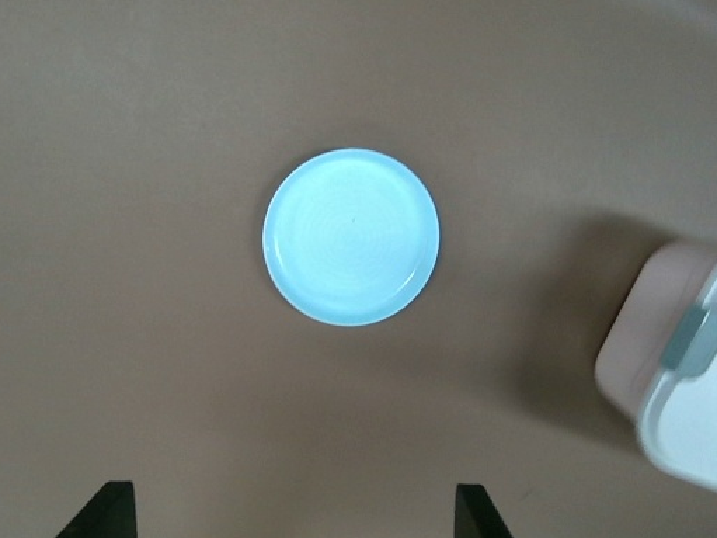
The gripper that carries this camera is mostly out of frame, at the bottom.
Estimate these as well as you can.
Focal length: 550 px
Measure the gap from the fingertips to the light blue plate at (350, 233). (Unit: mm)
~445 mm

